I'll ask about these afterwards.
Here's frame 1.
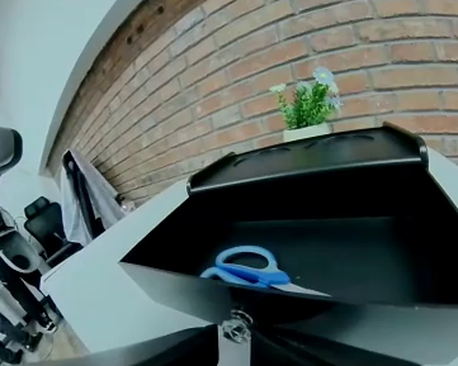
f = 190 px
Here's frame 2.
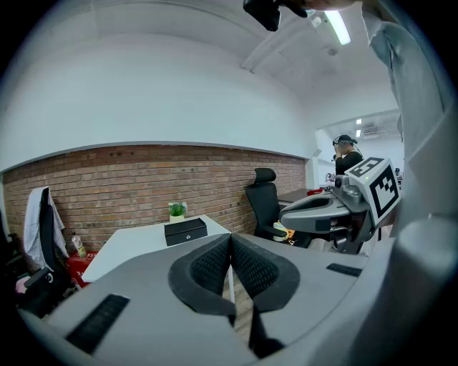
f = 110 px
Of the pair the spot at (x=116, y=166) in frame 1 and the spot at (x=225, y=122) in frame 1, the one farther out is the spot at (x=116, y=166) in frame 1.
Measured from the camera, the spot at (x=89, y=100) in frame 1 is 102.3 centimeters away.
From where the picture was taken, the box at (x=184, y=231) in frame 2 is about 57.6 centimeters away.
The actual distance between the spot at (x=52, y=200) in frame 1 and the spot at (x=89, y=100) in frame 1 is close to 207.8 centimeters.
